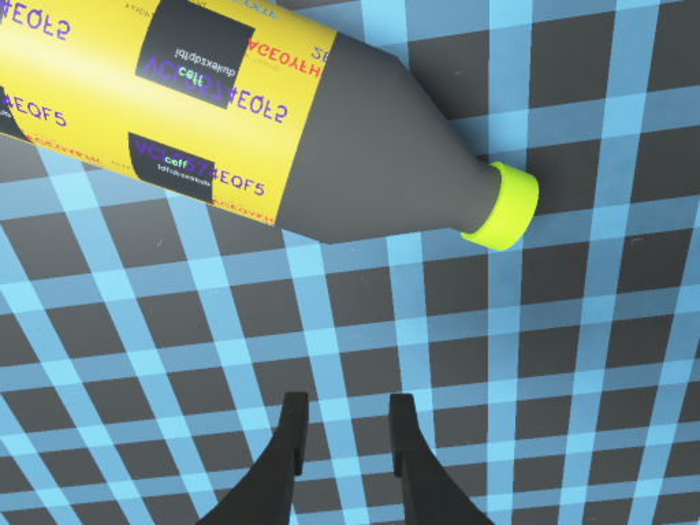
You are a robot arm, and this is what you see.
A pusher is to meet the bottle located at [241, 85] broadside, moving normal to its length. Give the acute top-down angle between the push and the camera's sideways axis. Roughly 68 degrees
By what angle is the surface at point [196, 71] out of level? Roughly 18 degrees
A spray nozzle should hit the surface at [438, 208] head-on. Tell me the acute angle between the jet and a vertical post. Roughly 29 degrees
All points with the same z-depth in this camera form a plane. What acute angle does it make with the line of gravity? Roughly 65 degrees
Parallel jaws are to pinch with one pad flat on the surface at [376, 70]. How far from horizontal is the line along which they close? Roughly 34 degrees
